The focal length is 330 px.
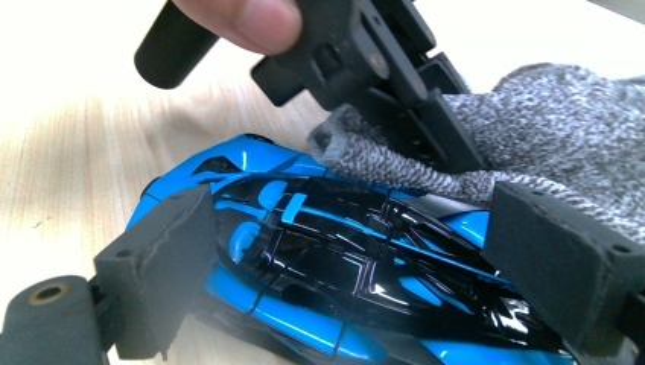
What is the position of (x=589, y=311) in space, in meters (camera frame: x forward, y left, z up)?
(0.056, -0.046, -0.022)

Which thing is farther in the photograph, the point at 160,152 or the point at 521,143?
the point at 160,152

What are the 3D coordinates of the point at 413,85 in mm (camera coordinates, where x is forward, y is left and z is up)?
(96, -26, 28)

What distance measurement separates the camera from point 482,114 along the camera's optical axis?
117 mm

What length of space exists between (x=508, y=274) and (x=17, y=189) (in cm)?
19.3

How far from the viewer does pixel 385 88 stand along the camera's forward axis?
0.095 m

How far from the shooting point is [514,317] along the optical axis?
0.264ft

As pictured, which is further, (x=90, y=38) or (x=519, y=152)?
(x=90, y=38)

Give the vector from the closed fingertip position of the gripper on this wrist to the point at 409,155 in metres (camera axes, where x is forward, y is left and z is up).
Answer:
(0.004, -0.022, 0.016)

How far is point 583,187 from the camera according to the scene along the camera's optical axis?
10.8 cm

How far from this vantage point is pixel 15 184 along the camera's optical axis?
0.148 metres

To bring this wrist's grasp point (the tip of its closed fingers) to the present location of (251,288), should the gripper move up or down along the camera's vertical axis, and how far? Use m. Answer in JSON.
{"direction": "down", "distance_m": 0.022}

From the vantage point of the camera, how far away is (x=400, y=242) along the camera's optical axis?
0.296ft

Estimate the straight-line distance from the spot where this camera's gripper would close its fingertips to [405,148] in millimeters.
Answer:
28

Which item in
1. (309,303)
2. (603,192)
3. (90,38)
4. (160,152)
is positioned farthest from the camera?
(90,38)

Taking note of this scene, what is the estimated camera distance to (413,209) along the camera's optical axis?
0.331ft

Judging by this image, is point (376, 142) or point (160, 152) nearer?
point (376, 142)

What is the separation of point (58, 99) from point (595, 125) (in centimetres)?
25.6

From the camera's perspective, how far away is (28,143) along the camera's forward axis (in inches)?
6.48

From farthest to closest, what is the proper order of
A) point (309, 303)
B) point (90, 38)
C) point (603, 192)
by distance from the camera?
point (90, 38), point (603, 192), point (309, 303)

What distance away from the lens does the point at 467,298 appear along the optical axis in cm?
8.4

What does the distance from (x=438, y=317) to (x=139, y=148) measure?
154 mm

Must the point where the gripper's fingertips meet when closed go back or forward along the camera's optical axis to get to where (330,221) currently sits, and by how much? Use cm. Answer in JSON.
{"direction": "back", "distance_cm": 2.1}

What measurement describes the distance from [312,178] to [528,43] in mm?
221

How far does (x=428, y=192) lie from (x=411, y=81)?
3.8 cm

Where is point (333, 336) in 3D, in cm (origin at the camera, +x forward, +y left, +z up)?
(8.1, -0.3, -3.8)

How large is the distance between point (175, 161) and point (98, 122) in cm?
5.7
